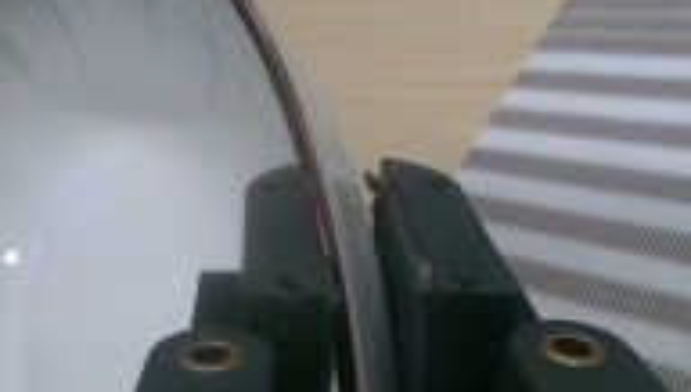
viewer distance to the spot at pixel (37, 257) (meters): 0.190
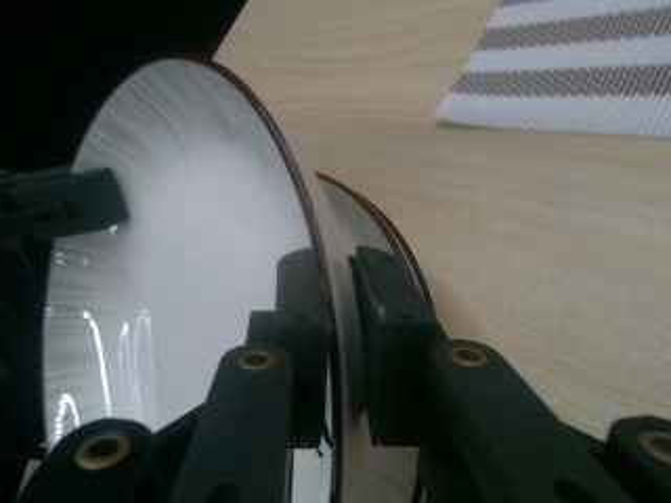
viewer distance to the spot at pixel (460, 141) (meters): 0.185
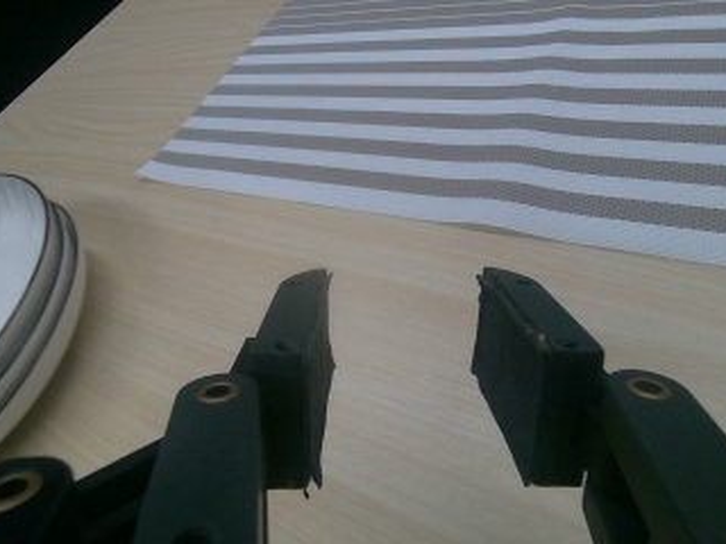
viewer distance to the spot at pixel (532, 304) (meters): 0.085
